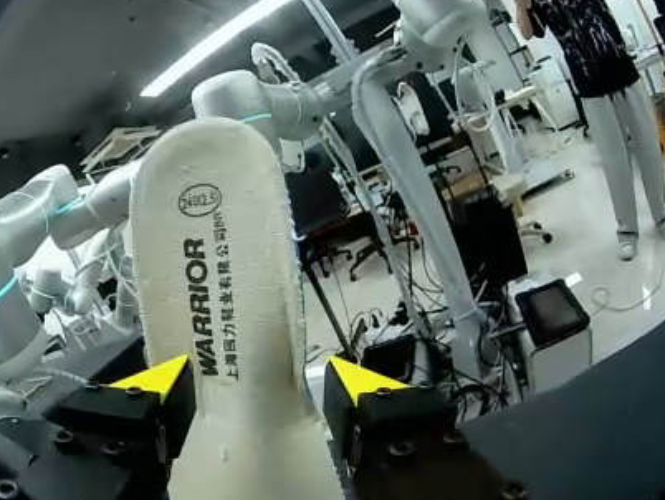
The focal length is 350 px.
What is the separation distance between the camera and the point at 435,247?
0.99m

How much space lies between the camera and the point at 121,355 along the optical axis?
112.7 centimetres

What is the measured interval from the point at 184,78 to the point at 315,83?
13.905 ft

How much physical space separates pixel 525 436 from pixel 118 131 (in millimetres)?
4929

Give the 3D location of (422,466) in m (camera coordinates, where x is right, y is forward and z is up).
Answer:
(0.023, 0.069, -0.050)

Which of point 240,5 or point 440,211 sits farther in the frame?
point 240,5

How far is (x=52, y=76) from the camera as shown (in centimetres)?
253.5

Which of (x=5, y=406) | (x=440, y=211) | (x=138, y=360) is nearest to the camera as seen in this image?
(x=5, y=406)

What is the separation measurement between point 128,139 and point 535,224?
4656mm

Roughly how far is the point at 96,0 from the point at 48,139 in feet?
8.62

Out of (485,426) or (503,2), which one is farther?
(503,2)

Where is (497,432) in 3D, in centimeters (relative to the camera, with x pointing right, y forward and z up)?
(16.4, 27.2, -16.9)

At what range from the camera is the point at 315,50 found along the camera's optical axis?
4945mm

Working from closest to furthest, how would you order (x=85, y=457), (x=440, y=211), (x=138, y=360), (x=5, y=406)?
1. (x=85, y=457)
2. (x=5, y=406)
3. (x=440, y=211)
4. (x=138, y=360)

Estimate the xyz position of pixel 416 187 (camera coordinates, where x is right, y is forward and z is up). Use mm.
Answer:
(235, 943, 167)

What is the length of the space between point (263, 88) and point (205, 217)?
546 millimetres

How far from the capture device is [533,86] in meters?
3.76

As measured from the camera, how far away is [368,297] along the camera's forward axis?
2639 millimetres

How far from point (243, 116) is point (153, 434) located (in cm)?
55.3

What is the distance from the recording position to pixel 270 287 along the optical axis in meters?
0.12

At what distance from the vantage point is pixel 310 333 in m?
2.49

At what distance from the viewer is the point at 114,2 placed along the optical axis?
219.7cm
